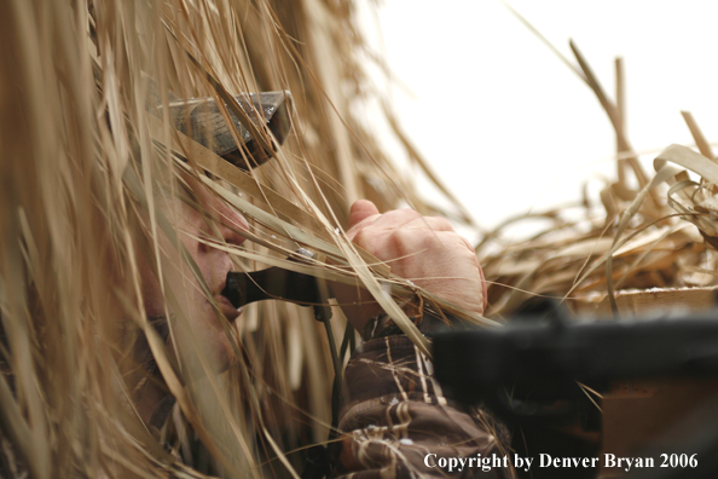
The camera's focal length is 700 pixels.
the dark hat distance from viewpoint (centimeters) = 62.0
